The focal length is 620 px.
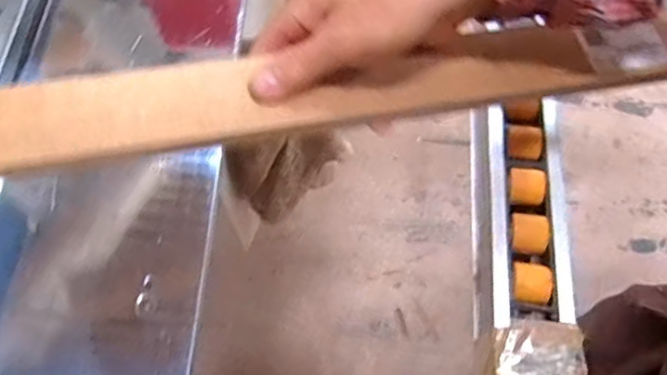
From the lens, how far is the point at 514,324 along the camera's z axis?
418mm

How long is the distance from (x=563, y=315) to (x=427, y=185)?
979mm

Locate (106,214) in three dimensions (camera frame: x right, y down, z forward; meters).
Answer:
(-0.164, 0.019, 0.451)

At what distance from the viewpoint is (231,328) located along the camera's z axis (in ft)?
4.193

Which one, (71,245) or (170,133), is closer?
(170,133)

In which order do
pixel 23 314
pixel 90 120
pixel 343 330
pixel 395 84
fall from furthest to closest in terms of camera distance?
pixel 343 330 > pixel 23 314 > pixel 395 84 > pixel 90 120

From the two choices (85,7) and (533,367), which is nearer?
(533,367)

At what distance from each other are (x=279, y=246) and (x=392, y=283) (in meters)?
0.257

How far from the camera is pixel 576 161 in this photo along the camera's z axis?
141.6 cm

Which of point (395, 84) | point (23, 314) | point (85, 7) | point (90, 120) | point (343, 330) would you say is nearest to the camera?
point (90, 120)

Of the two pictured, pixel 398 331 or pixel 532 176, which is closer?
pixel 532 176

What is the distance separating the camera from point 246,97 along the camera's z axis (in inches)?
14.06

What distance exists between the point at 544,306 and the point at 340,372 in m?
0.907

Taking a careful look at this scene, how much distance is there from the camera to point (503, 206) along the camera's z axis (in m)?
0.455

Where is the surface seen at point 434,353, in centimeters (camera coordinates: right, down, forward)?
(20.9, 34.1, 128.1)

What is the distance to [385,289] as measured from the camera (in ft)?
4.364

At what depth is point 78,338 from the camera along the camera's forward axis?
415 mm

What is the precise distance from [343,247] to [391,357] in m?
0.253

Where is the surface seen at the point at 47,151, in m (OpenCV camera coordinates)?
(-0.150, -0.019, 0.328)

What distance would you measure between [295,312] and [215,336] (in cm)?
16.9

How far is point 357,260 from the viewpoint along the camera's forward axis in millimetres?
1349

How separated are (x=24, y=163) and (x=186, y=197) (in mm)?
150

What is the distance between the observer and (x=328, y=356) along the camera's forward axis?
4.199 feet
